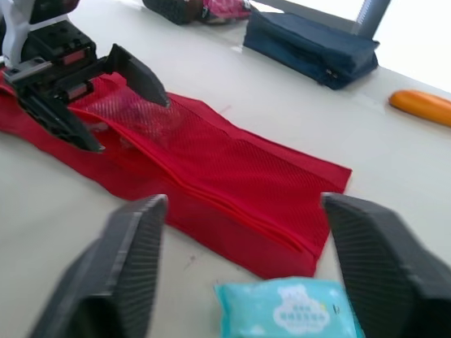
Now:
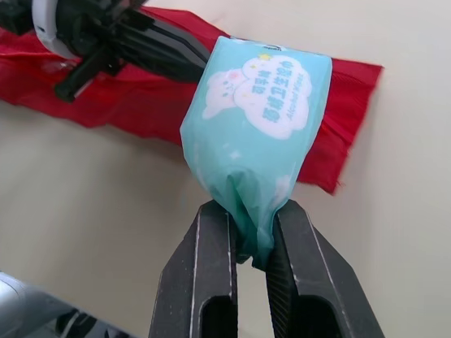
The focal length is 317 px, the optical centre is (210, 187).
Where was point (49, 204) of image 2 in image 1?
[9, 281]
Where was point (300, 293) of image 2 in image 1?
on the gripper
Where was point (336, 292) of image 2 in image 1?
on the gripper
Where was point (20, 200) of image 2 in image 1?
out of view
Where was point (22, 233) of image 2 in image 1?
out of view
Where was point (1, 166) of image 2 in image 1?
out of view
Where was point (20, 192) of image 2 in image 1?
out of view
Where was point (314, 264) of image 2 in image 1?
on the gripper
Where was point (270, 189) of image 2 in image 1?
moved
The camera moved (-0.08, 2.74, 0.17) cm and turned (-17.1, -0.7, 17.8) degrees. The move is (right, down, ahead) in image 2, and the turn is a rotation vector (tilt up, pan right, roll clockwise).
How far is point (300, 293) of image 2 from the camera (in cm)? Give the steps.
Match in image 1: it moves with the camera, so can't triangulate
Estimated depth ≈ 6.0 cm
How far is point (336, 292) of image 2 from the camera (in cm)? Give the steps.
Match in image 1: it moves with the camera, so can't triangulate
Estimated depth ≈ 6.1 cm
